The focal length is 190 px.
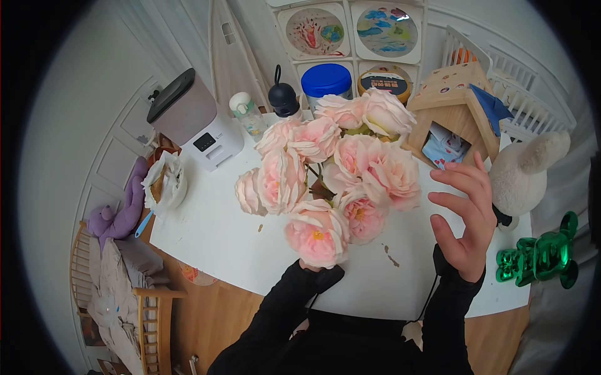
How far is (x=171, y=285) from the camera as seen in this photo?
1347 millimetres

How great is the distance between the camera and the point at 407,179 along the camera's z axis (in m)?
0.186

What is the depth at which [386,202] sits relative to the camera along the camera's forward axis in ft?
0.582

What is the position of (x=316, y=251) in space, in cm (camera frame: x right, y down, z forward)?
(0.5, 6.0, 21.8)

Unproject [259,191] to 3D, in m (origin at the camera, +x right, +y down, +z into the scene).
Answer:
(-0.065, -0.011, 0.231)

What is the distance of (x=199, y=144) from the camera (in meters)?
0.504

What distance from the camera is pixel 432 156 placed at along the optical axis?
394mm

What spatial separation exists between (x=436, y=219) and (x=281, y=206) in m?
0.155

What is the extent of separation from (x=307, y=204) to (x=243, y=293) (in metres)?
1.339

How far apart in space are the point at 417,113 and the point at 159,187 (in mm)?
777

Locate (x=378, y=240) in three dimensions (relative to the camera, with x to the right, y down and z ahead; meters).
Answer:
(0.149, 0.092, 0.411)

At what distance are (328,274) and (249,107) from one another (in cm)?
47.4

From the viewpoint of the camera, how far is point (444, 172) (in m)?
0.142

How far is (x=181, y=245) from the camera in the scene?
0.553 m

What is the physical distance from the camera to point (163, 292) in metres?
1.177

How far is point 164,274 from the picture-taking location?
1422 mm
